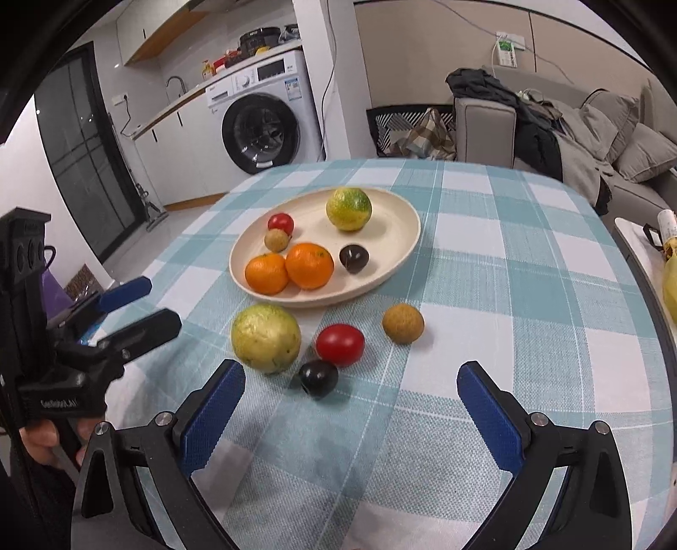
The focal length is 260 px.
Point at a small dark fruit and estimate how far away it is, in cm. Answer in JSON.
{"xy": [318, 377], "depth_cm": 14.7}
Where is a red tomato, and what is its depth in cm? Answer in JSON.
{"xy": [339, 344], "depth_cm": 15.8}
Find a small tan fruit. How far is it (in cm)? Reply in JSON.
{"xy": [403, 321], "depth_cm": 16.3}
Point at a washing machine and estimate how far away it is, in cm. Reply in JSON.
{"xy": [262, 105], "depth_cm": 97.7}
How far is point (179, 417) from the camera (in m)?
0.06
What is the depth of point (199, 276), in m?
0.28
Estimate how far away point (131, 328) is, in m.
0.10
